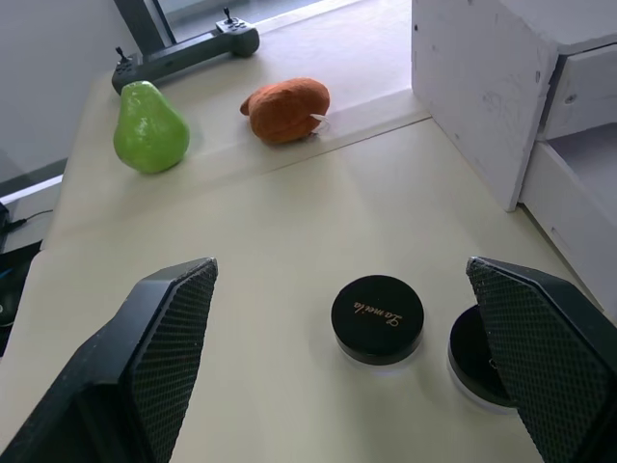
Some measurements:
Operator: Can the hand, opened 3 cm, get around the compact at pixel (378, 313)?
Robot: nope
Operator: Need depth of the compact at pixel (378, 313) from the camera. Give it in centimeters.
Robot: 21.7 cm, roughly.
